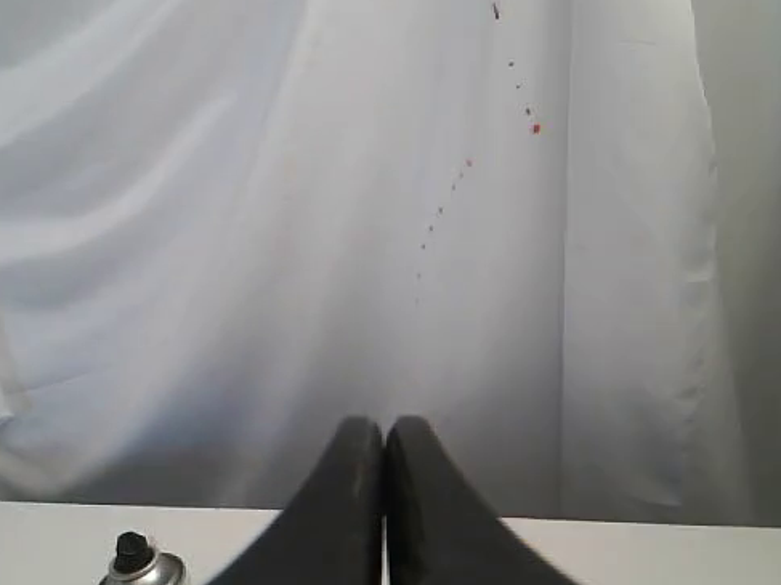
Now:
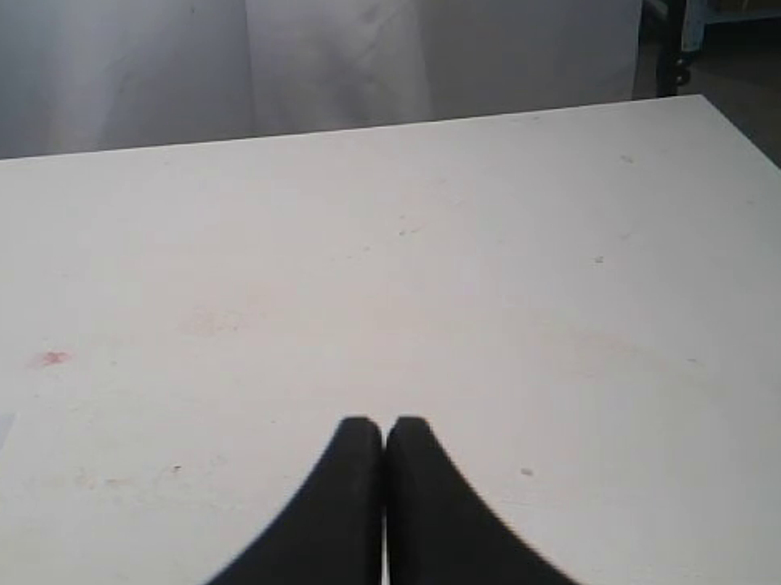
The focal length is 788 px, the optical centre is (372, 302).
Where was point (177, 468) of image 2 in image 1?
out of view
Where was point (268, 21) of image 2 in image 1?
[584, 390]
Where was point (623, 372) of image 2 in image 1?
out of view
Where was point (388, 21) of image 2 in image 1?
[708, 398]
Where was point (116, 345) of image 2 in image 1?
out of view
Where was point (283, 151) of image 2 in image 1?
[603, 554]
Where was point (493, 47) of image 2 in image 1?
out of view
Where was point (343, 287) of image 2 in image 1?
out of view
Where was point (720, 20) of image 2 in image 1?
out of view
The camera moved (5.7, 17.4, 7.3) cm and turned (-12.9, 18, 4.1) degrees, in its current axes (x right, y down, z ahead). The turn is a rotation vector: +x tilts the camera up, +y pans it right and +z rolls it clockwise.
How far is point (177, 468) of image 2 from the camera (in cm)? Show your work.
In image 1: out of view, so can't triangulate
Estimated depth: about 36.9 cm
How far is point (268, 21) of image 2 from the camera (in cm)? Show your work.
In image 1: (584, 390)
Lens distortion: small
With the camera's turn undone = (584, 390) rotated by (12.9, -18, -4.1) degrees = (330, 204)
Parallax in y = 204 - 21 = 183 px
Pixels from centre = 204 - 302 = -98 px
Depth = (focal length * move down - pixels from centre * move ahead) / parallax = (788 * 17.4 - (-98) * 7.3) / 183 = (13711.2 - (-715.4)) / 183 = 14426.6 / 183 = 78.8 cm
